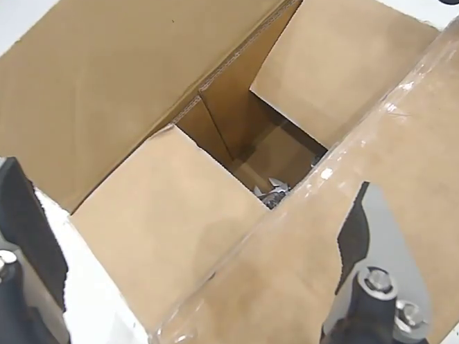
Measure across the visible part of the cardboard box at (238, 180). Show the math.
Real size ~ 30.8 cm
Edges: (123, 294), (406, 15)
Size in the image = sqrt((406 - 123)**2 + (294 - 15)**2) = 397 px
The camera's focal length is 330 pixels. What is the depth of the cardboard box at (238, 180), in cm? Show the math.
Distance = focal length * real size / size in the image = 330 * 30.8 / 397 = 25.6 cm
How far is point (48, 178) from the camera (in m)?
0.270
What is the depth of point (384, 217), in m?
0.103
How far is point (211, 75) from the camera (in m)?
0.289
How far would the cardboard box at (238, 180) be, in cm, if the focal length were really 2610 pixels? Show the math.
Distance = focal length * real size / size in the image = 2610 * 30.8 / 397 = 202.5 cm
